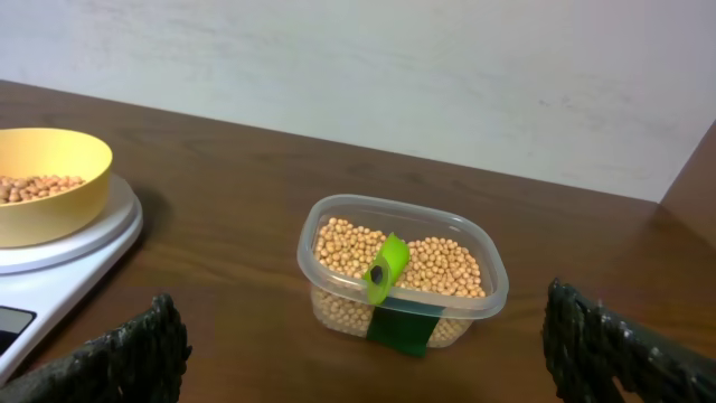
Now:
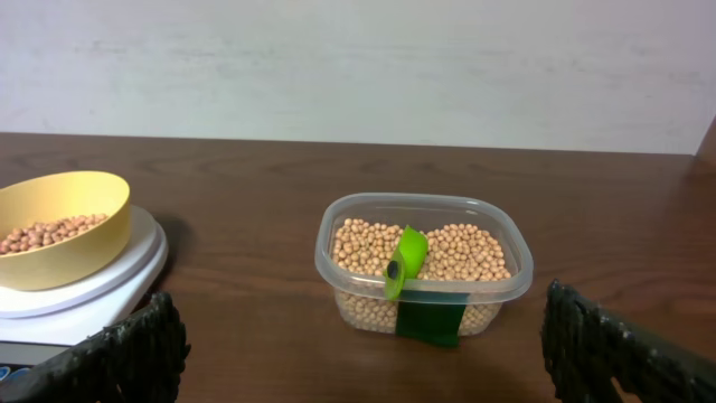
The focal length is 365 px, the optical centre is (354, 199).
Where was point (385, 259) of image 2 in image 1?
[365, 262]
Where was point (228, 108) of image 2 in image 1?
[222, 88]
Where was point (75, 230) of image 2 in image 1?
[46, 189]
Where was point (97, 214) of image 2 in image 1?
[72, 176]
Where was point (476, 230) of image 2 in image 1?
[456, 246]
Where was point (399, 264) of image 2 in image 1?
[385, 270]
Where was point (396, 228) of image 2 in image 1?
[379, 234]
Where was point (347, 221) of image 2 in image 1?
[332, 220]
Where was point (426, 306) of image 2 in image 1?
[402, 314]
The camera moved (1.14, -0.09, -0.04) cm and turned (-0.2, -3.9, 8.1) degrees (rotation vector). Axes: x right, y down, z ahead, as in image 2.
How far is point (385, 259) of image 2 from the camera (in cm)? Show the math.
In image 1: (365, 262)
Lens distortion: small
Corrected for the turn = (365, 262) rotated by (0.2, 3.9, -8.1) degrees = (399, 257)
Disparity in x = 399 − 385 = 14 px
Pixels from centre = 399 − 354 = 45 px
Depth = (focal length × move right − pixels from centre × move ahead) / disparity = (365 × 1.14 − 45 × (-0.04)) / 14 = (416.1 − (-1.8)) / 14 = 417.9 / 14 = 29.8 cm
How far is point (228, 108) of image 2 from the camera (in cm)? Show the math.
In image 1: (222, 88)
Lens distortion: small
Corrected for the turn = (222, 88) rotated by (0.2, 3.9, -8.1) degrees = (235, 107)
Disparity in x = 235 − 228 = 7 px, too small to triangulate
Depth by eye ≈ 59.0 cm
